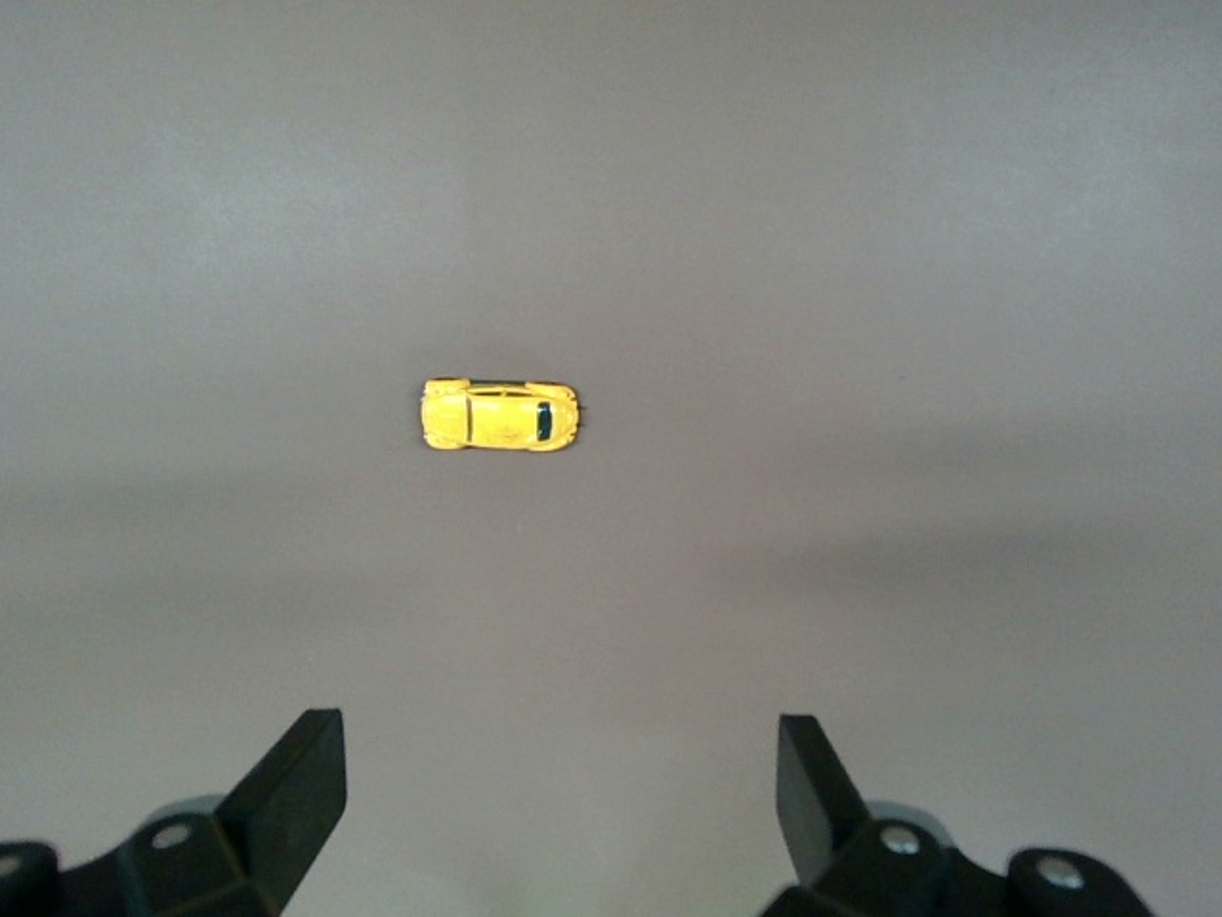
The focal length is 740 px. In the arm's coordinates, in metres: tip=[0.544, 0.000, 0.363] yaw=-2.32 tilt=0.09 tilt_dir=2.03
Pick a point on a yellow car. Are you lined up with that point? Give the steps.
Yellow car: at (464, 411)
Where the gripper would land: (611, 444)
Gap right in the picture ≈ -0.095 m
Gap up in the picture ≈ 0.029 m
Picture right, in the arm's axes = (cos(yaw), sin(yaw)) = (cos(-2.32), sin(-2.32)) = (-0.681, -0.732)
Picture up, in the arm's axes = (-sin(yaw), cos(yaw)) = (0.732, -0.681)
Move = gap right × picture right + gap up × picture up = -0.095 × (-0.681, -0.732) + 0.029 × (0.732, -0.681) = (0.086, 0.050) m
Goal = tip + move = (0.544, 0.000) + (0.086, 0.050) = (0.630, 0.050) m
Length of the move = √(0.086² + 0.050²) = 0.099 m
Lined up (within 0.02 m)? 0.099 ≥ 0.02, so no
